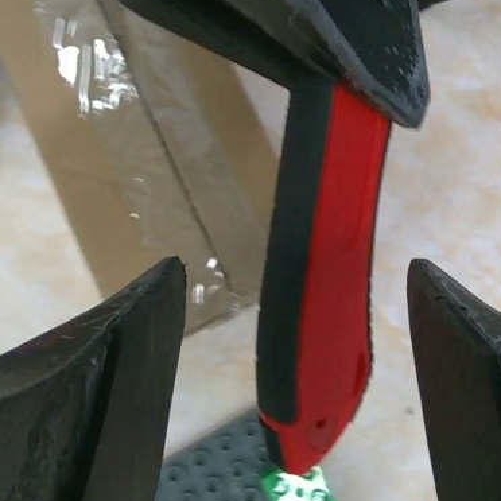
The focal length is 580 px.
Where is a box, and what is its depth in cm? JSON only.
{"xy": [147, 131], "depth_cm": 25.3}
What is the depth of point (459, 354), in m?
0.096
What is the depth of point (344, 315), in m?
0.168
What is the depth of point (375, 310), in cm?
39.1
